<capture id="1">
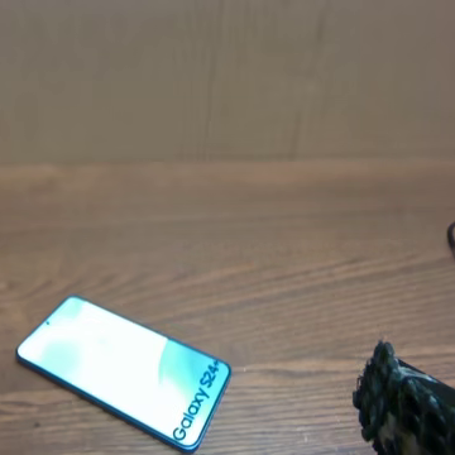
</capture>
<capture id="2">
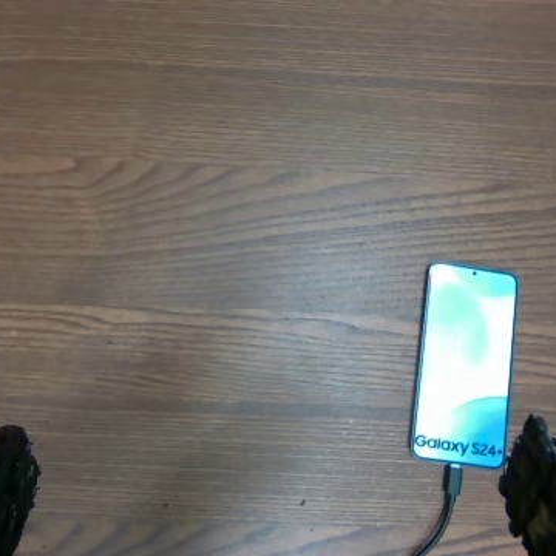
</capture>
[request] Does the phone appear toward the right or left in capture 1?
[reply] left
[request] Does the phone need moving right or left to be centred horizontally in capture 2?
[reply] left
